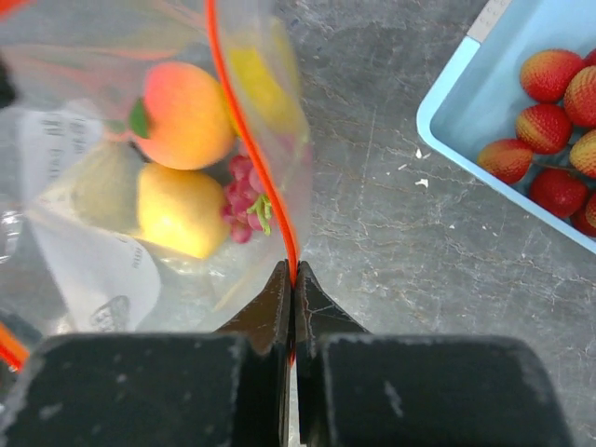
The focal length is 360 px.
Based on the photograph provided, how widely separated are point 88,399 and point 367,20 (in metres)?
0.340

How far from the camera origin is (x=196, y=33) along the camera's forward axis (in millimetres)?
331

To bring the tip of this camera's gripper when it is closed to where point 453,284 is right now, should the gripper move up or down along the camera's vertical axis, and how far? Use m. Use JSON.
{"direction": "down", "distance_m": 0.037}

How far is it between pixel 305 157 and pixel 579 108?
20.3 cm

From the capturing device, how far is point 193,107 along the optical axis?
25.3 cm

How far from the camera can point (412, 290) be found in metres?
0.332

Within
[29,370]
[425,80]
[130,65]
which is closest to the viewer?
[29,370]

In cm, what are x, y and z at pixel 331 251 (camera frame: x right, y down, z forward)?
(3.1, 2.5, 34.0)

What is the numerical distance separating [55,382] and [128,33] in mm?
396

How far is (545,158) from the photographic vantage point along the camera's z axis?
283 mm

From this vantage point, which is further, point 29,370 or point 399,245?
point 399,245

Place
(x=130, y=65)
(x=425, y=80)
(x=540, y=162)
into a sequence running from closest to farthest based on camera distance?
(x=540, y=162)
(x=425, y=80)
(x=130, y=65)

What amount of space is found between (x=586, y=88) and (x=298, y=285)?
25.0 cm

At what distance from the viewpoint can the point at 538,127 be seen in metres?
0.260

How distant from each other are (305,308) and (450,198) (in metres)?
0.259

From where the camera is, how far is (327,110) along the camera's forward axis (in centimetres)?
32.1

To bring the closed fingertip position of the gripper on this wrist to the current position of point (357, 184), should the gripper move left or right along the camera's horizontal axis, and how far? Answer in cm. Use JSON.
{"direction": "right", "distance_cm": 5.5}

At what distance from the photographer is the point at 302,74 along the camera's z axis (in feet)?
1.052

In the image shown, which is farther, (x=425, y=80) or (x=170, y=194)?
(x=425, y=80)

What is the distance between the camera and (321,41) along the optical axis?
1.028 ft

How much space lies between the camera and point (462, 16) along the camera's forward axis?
291 mm

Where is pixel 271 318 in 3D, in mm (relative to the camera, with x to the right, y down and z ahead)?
(-6, 23, 87)

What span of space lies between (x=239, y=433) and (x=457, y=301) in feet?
1.083

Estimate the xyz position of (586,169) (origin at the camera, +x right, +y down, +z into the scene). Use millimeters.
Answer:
(192, -36, 239)

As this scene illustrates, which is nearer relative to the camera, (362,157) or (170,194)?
(170,194)

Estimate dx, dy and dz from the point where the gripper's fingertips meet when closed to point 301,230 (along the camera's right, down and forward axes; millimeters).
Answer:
(5, -11, 189)

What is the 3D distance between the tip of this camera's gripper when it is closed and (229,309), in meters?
0.220
